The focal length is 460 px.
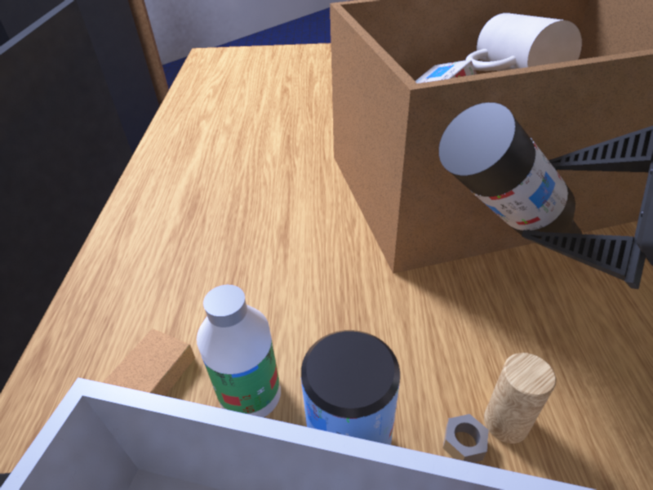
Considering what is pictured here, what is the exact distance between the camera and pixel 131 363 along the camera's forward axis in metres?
0.426

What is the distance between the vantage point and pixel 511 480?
0.251m

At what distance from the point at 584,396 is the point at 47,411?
484mm

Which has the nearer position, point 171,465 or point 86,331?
point 171,465

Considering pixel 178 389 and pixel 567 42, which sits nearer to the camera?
pixel 178 389

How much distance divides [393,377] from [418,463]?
2.12 inches

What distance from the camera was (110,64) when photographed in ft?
5.847

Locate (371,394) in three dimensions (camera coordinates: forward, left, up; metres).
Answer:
(0.289, -0.028, -0.094)

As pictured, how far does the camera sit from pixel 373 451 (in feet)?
0.869

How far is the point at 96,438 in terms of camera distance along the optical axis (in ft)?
1.042

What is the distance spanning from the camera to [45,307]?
882mm

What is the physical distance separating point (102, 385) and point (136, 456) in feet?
0.295

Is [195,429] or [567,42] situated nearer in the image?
[195,429]

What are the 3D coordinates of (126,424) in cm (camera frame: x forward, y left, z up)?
(31.4, 13.6, -12.2)

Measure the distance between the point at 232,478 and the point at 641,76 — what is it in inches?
19.76

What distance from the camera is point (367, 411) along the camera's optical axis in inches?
11.15

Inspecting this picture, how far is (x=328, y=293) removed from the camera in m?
0.513

